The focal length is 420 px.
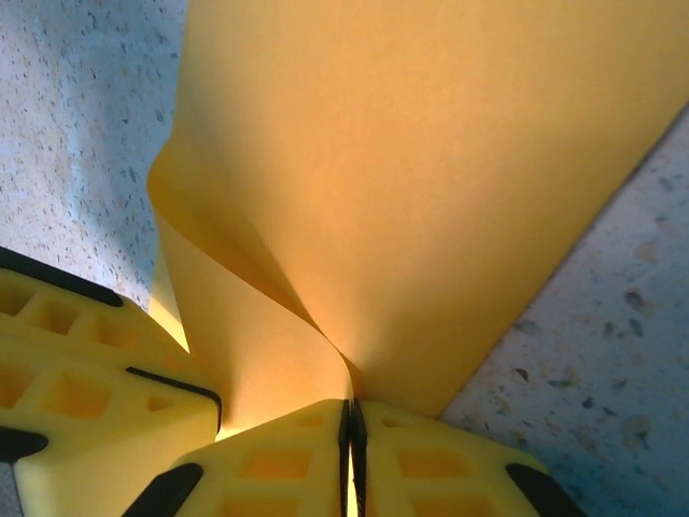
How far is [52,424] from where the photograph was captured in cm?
7.1

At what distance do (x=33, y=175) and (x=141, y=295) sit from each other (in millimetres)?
94

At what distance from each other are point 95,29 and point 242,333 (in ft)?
0.335

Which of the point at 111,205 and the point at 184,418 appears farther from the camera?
the point at 111,205

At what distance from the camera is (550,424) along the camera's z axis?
67 mm

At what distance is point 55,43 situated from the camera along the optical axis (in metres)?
0.143

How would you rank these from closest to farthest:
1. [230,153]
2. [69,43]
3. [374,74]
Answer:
[374,74] < [230,153] < [69,43]

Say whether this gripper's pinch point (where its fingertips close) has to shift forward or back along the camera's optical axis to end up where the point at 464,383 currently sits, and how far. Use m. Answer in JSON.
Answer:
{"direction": "back", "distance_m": 0.018}

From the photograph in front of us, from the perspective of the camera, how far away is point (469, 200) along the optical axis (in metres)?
0.065

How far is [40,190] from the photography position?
18.9 centimetres

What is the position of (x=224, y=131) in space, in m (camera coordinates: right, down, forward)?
(-0.028, -0.030, 0.097)

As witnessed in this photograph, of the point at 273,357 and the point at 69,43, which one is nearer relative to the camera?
the point at 273,357

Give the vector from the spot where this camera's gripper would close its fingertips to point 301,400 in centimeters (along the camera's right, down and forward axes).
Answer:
(-1.2, -0.2, 0.7)

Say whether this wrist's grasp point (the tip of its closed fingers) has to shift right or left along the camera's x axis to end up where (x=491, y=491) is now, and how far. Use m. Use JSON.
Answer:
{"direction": "right", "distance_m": 0.018}

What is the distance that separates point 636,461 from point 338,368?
0.054 meters

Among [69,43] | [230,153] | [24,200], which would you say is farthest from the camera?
[24,200]

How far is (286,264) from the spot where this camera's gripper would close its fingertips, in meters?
0.037

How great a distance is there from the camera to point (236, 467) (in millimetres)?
61

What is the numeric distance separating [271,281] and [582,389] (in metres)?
0.065

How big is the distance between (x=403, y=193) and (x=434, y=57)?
0.021 meters

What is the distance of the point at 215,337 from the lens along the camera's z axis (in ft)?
0.369

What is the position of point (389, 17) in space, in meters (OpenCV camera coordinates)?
(0.007, -0.039, 0.066)

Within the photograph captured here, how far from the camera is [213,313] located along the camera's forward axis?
0.112 metres

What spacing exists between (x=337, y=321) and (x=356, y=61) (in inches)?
1.95

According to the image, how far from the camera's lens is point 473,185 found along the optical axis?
0.211ft

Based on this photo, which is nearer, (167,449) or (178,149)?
(167,449)

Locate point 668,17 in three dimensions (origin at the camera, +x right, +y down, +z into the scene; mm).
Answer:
(36, -27, 47)
